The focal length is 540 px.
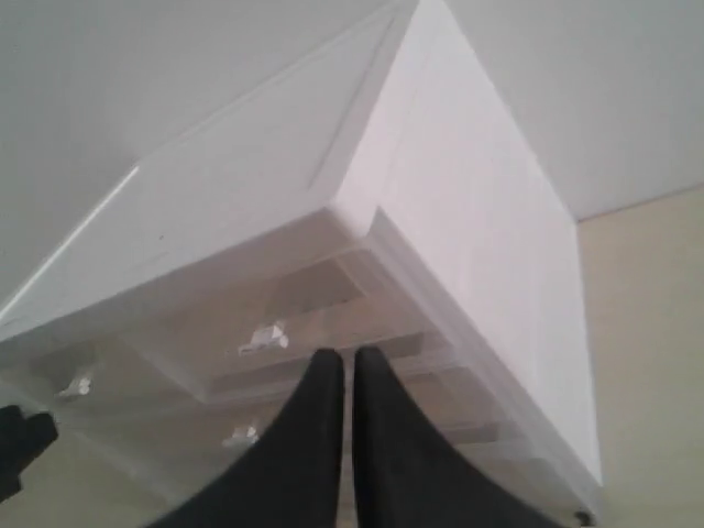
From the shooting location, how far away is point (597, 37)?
381mm

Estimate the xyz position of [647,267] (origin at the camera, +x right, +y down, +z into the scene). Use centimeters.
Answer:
(21.8, 2.0, 40.1)

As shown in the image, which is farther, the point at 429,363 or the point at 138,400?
the point at 138,400

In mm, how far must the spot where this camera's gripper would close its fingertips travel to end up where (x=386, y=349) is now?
142

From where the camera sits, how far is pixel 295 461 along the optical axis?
0.242 feet

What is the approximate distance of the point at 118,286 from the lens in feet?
0.899

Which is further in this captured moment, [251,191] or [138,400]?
[138,400]

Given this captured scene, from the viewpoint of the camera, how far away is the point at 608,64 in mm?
390

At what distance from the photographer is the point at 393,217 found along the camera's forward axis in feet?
0.742

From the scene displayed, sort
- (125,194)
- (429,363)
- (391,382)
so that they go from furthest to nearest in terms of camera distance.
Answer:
(125,194)
(429,363)
(391,382)

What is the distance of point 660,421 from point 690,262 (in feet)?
0.423

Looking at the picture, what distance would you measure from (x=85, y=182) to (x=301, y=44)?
12.86 inches

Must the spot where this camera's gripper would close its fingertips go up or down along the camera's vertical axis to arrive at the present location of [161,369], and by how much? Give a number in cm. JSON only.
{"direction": "down", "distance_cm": 4.5}

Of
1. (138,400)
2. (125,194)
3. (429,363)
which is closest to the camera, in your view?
(429,363)

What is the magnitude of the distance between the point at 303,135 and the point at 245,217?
2.55 inches

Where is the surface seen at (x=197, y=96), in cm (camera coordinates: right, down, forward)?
(-13.9, -13.2, 49.7)

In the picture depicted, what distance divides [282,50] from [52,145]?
30.7 cm

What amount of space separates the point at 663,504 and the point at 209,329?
25.2 centimetres

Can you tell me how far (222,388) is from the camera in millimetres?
327

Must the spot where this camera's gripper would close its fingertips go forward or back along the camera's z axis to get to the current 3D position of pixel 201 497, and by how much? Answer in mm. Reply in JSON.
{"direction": "back", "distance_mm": 55}

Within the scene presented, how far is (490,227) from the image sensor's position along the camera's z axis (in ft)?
1.040

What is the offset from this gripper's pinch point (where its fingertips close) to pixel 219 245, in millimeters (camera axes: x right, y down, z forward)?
(-55, -30, 110)

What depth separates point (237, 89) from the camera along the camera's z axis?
481 millimetres

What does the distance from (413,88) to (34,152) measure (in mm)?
493

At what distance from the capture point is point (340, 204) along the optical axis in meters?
0.198

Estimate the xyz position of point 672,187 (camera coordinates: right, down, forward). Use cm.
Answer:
(25.9, -4.3, 44.0)

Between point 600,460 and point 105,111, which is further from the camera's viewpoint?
point 105,111
